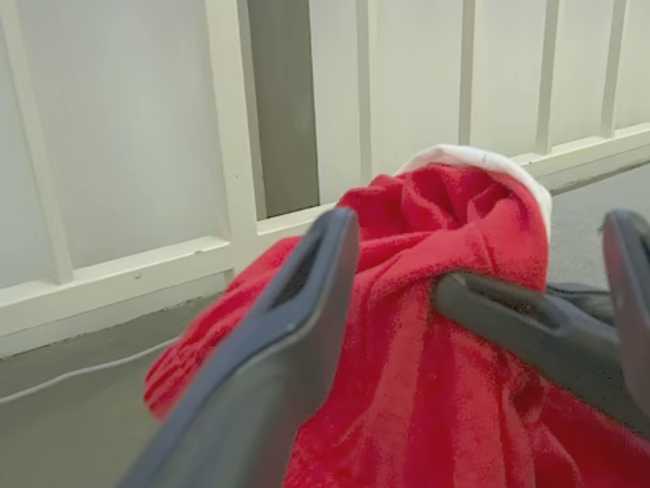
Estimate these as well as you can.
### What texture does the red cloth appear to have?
Soft and fuzzy

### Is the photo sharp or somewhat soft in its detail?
The photo looks somewhat soft, with fine detail smoothed away.

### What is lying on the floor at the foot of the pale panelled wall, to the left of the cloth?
A thin white cable

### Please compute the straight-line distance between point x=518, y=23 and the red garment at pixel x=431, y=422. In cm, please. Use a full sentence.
The vector from point x=518, y=23 to the red garment at pixel x=431, y=422 has a length of 128.2 centimeters.

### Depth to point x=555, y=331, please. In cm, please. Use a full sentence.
The z-distance from the camera to point x=555, y=331 is 11.9 centimeters.

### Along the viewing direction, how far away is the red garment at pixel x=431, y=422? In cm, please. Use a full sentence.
The camera depth at the red garment at pixel x=431, y=422 is 12.8 centimeters.

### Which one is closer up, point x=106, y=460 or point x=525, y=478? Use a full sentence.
Of point x=106, y=460 and point x=525, y=478, nearest the camera position is point x=525, y=478.

